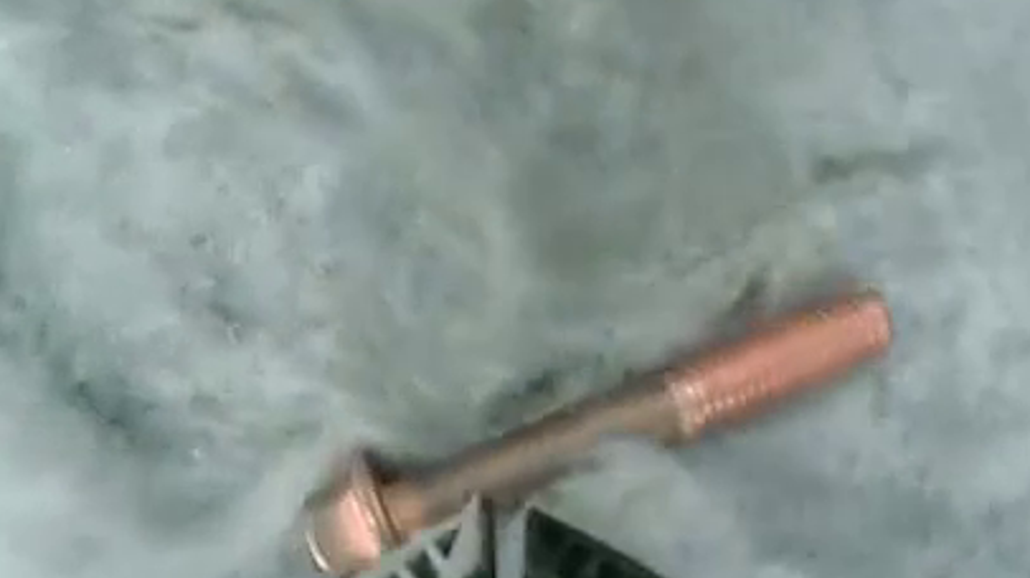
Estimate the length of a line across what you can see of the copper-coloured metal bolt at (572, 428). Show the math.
Physical span ≈ 7.9 cm
Endpoints: (304, 534), (885, 306)
Span in the image = √((885 - 304)² + (534 - 306)²) = 624 px
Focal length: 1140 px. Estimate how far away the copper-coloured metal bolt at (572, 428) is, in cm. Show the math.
Distance from the camera = focal length · physical span / span in the image = 1140 · 7.9 / 624 = 14.4 cm
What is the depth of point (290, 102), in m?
0.14
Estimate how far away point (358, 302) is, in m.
0.14
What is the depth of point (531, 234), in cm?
14.6
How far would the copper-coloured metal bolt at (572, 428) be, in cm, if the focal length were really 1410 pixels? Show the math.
Distance from the camera = focal length · physical span / span in the image = 1410 · 7.9 / 624 = 17.9 cm
